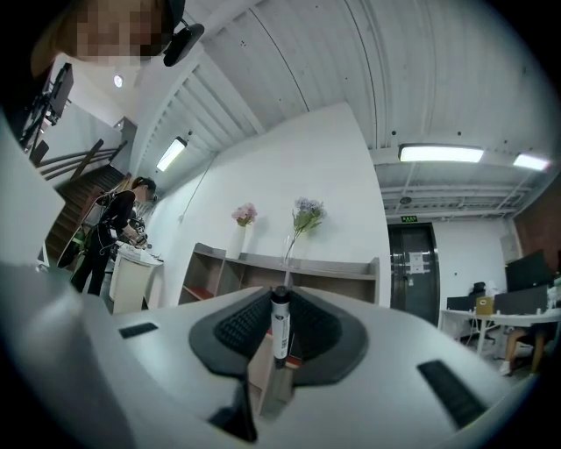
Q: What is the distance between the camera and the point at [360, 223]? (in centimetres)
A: 48.1 centimetres
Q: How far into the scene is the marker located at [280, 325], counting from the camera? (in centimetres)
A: 10.4 centimetres
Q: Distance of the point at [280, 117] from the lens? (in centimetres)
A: 134.8 centimetres
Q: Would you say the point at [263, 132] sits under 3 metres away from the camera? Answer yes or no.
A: yes
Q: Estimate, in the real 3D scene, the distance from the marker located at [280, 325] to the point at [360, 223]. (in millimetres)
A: 504 millimetres
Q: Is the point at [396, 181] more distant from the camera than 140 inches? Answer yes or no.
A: no
